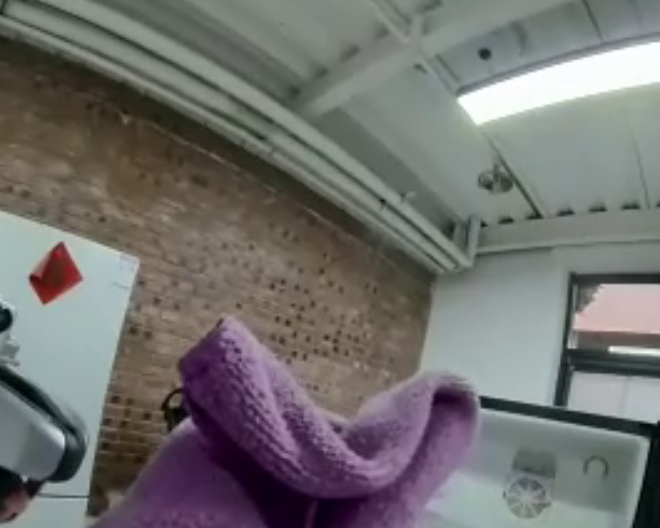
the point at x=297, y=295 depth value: 2.22 meters
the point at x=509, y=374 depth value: 2.42 meters
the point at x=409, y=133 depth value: 2.20 meters
